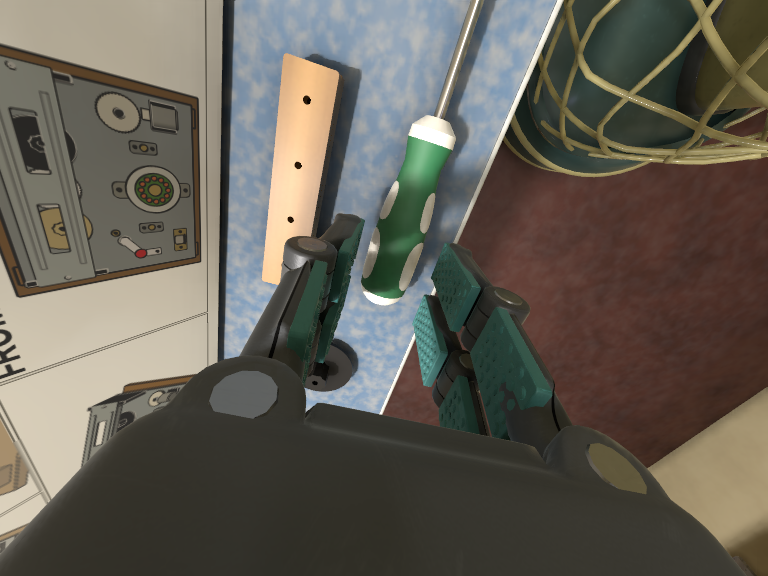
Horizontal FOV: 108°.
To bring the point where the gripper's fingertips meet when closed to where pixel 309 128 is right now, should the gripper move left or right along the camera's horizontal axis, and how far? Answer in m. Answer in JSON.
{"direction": "left", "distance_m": 0.038}

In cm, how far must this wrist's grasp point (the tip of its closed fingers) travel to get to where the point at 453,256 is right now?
3.2

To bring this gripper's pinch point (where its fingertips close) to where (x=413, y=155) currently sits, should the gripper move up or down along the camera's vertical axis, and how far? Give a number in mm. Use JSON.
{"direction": "up", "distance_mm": 64}

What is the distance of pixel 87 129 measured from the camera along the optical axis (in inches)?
4.05

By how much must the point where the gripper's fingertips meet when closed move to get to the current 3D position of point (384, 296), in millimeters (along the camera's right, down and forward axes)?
(-3, 3, 30)

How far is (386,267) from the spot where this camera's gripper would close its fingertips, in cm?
2.5

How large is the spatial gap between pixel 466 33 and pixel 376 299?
12.6cm

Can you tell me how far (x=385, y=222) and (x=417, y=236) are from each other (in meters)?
0.018

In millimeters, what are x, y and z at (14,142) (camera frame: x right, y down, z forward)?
(-120, -47, 91)

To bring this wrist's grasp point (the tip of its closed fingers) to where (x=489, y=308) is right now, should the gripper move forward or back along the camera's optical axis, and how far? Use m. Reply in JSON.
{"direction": "back", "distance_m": 0.039}

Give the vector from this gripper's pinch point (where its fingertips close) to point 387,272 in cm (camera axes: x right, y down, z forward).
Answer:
(-0.1, -1.1, 2.3)

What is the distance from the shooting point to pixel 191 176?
5.47 inches

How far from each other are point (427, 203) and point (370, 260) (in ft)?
0.140

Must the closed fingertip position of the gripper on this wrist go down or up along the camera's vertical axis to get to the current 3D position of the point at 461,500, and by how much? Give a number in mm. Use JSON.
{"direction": "down", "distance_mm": 22}

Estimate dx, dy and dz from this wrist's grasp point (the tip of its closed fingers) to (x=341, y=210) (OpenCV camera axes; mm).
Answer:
(-28, -47, 34)

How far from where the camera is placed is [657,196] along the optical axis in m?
0.900

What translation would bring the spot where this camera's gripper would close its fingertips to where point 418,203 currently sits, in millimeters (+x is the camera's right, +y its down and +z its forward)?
(14, -44, 8)

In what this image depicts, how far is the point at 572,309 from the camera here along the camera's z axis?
3.626 feet

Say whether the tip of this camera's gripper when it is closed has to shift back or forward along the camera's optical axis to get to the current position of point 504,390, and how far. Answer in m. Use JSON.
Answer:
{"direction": "back", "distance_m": 0.061}

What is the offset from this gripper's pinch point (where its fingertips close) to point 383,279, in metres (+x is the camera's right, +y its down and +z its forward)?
(-0.003, -0.007, 0.025)
